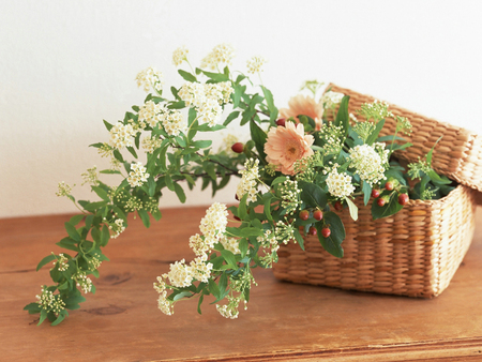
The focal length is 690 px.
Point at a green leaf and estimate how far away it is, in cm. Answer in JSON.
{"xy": [334, 234], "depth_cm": 96.2}
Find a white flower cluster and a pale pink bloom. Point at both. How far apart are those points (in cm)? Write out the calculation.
White flower cluster: pixel (207, 99), depth ≈ 93.4 cm
Pale pink bloom: pixel (287, 147), depth ≈ 97.6 cm
Difference in the image plane ≈ 12.7 cm
Depth difference = 97.6 - 93.4 = 4.2 cm
Straight-line distance = √(difference in the image plane² + depth difference²) = √(12.7² + 4.2²) = 13.4 cm
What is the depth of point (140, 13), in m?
1.326
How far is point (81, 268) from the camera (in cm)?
101.9
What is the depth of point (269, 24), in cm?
137.5
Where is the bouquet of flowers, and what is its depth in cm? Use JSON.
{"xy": [266, 195], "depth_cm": 96.6}
